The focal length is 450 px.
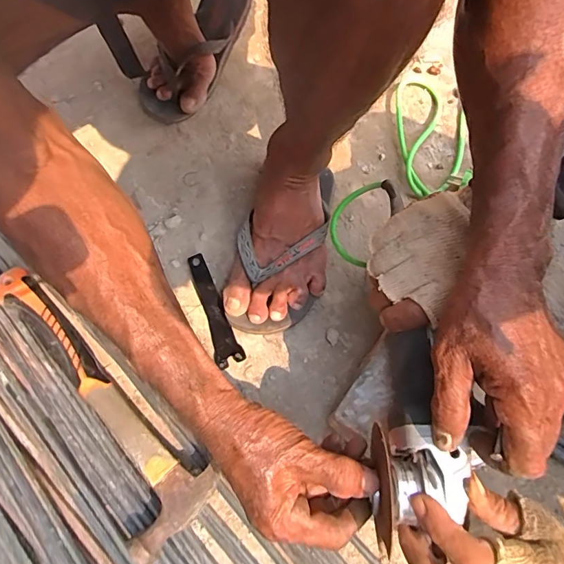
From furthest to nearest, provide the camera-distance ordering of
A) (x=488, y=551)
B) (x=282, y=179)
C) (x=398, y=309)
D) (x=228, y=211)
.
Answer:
(x=228, y=211) → (x=282, y=179) → (x=398, y=309) → (x=488, y=551)

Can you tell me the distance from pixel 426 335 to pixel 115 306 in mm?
237

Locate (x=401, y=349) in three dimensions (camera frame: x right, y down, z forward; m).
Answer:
(0.102, 0.057, 0.382)

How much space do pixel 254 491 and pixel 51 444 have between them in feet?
0.853

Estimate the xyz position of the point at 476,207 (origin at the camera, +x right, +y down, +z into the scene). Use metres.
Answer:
(0.134, -0.052, 0.302)

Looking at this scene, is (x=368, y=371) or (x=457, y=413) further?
(x=368, y=371)

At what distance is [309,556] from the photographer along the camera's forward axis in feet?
1.375

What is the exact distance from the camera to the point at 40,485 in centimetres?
43.8

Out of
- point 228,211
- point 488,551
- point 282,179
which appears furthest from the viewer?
point 228,211

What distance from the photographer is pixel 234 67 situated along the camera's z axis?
25.88 inches

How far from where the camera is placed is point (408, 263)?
0.364 meters

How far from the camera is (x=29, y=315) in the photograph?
0.480 meters

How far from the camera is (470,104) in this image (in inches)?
12.16

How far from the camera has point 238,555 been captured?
0.430m

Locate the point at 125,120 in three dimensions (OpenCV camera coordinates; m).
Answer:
(-0.228, -0.237, 0.642)

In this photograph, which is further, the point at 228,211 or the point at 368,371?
the point at 228,211

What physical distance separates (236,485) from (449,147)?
1.732 feet

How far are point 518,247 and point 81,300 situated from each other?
30.0 centimetres

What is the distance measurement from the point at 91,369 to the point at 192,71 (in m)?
0.406

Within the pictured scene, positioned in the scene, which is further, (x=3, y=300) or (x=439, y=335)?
(x=3, y=300)

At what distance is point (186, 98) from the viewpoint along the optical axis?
0.606m

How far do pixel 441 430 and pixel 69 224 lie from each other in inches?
11.46

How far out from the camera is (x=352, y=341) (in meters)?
0.498
